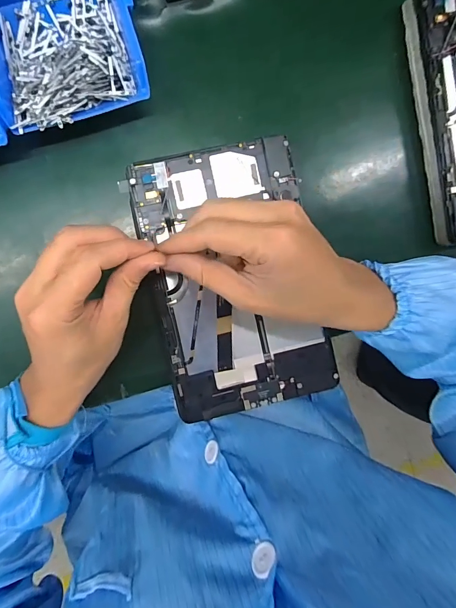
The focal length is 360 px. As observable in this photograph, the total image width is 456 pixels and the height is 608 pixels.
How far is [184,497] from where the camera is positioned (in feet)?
1.146

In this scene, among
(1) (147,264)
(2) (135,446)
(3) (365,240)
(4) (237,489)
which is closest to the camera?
(1) (147,264)

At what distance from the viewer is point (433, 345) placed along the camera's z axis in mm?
277

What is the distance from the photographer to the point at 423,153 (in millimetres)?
367

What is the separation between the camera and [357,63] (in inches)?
15.40

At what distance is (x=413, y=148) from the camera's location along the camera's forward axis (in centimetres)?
37.7

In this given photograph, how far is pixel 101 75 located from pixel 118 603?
1.329ft

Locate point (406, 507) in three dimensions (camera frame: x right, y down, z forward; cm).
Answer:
(12.3, 14.0, 28.7)

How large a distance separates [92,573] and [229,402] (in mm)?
162

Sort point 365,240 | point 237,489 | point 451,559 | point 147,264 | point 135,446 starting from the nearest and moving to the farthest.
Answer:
point 147,264 < point 451,559 < point 237,489 < point 365,240 < point 135,446

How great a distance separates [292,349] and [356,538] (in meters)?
0.140

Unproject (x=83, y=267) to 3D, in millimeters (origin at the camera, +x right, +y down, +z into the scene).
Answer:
(-85, -22, 200)

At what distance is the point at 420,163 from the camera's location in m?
0.373

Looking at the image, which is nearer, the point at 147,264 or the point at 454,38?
the point at 147,264

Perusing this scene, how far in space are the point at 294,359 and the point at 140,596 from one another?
210mm

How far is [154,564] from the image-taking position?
0.923ft

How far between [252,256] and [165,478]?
0.266m

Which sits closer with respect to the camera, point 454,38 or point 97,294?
point 97,294

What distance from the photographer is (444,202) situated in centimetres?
35.9

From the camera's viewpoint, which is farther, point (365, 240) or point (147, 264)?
point (365, 240)

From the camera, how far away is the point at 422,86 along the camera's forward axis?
13.57 inches

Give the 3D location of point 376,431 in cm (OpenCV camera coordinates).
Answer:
(39.9, 33.7, 108.3)

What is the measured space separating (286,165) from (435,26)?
198 mm
